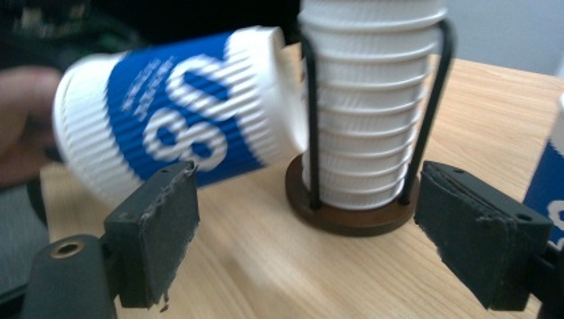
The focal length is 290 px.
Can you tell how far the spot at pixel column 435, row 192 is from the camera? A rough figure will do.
about 9 centimeters
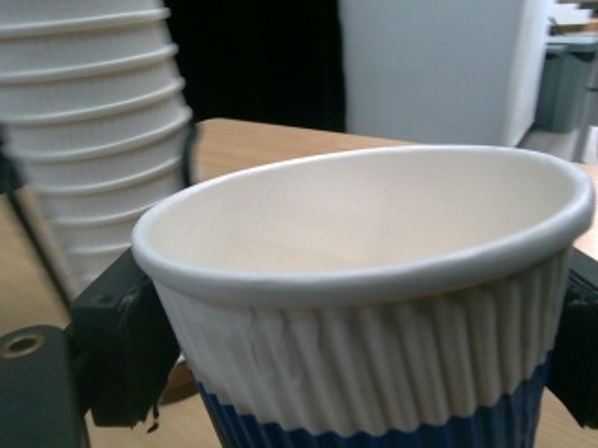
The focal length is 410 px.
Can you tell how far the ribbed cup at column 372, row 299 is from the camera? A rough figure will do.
about 4 centimeters
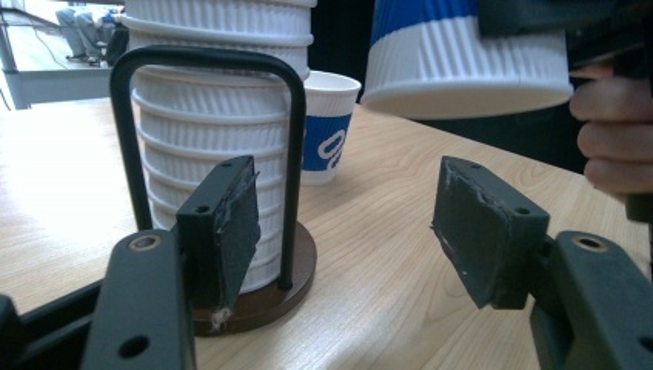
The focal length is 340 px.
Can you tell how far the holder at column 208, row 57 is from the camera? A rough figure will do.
about 11 centimeters
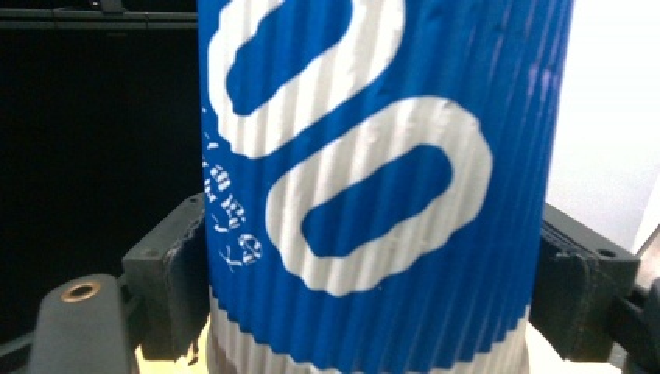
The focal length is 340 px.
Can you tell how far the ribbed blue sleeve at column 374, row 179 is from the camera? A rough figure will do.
about 5 centimeters
